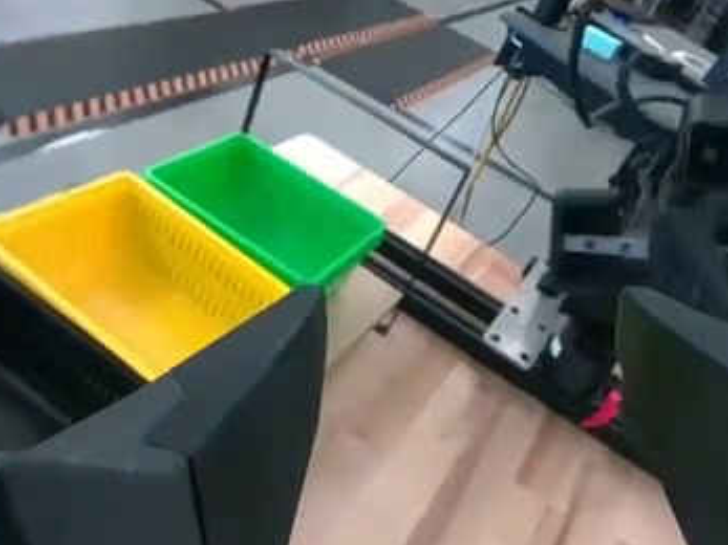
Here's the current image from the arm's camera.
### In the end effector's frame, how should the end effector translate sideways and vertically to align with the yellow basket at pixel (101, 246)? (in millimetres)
231 to the left, then 140 down

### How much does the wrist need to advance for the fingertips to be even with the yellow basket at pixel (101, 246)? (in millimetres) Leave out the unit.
340

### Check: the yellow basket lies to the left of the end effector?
yes

